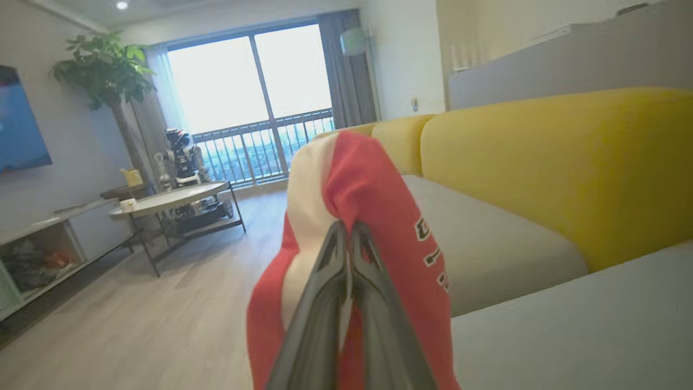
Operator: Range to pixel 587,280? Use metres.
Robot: 0.45
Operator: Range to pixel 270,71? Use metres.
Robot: 3.58
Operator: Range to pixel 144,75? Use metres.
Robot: 2.71
